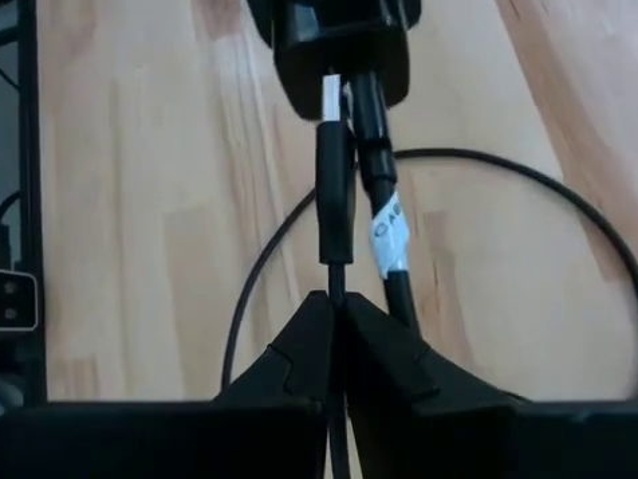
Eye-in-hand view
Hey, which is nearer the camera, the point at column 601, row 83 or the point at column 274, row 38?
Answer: the point at column 274, row 38
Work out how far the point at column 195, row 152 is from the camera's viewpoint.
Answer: 33.6 centimeters
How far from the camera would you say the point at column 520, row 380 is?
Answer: 26.4 centimeters
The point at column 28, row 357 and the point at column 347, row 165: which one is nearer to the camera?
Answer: the point at column 347, row 165
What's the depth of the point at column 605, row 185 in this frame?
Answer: 28.1 centimeters
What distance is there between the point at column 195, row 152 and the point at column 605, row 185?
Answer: 28.5 centimeters
